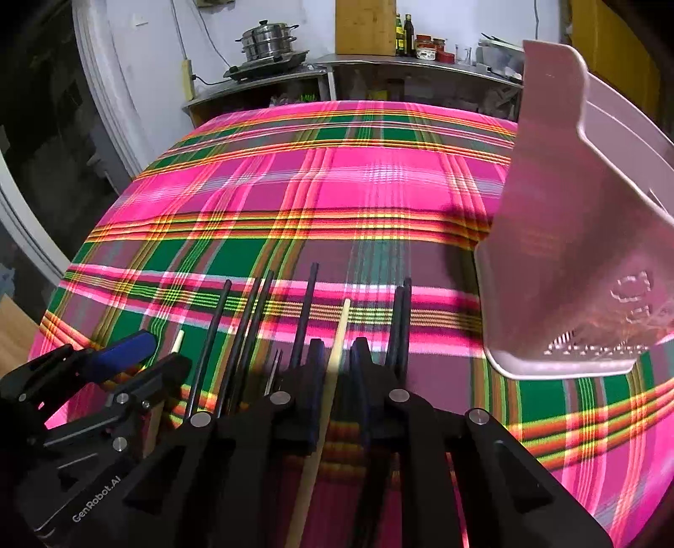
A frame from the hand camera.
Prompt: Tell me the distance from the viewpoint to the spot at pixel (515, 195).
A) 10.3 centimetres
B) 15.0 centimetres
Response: A) 10.3 centimetres

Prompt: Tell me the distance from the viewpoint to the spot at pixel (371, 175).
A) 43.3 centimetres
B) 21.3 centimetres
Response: B) 21.3 centimetres

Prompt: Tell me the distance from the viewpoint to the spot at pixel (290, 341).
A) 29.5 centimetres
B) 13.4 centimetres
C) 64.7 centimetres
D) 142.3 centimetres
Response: B) 13.4 centimetres

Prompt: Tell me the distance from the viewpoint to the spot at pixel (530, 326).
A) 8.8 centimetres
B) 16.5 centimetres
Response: A) 8.8 centimetres

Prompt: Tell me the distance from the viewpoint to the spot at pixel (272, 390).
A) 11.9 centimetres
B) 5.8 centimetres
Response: A) 11.9 centimetres

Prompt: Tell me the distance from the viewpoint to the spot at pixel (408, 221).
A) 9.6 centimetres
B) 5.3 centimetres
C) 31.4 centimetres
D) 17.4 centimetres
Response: D) 17.4 centimetres

